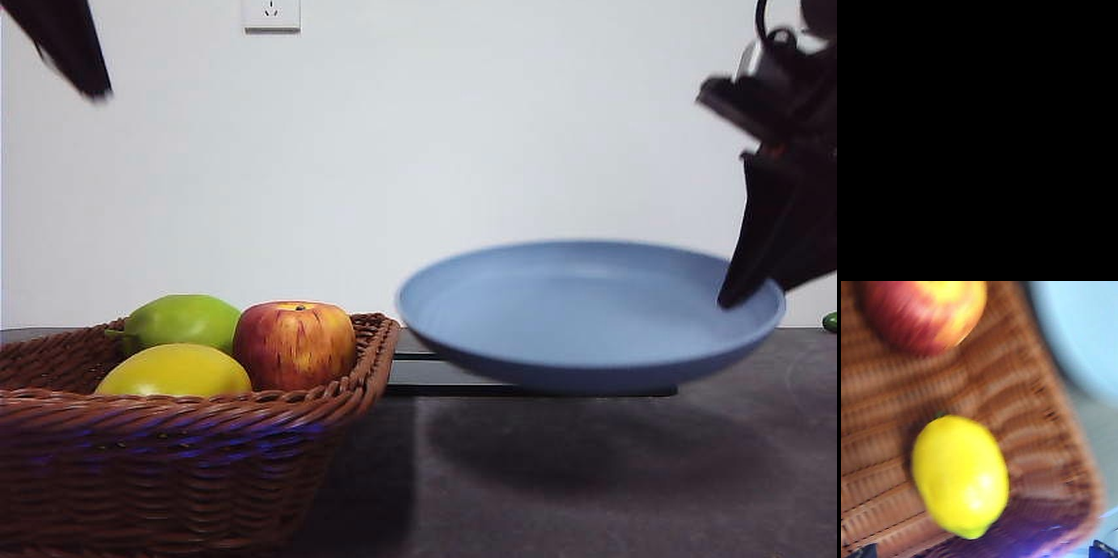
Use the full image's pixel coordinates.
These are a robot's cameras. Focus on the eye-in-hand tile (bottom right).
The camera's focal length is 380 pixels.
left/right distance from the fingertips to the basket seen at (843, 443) 0.092 m to the left.
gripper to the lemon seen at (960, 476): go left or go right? Left, no doubt.
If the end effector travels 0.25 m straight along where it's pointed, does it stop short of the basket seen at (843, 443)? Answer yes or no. No.
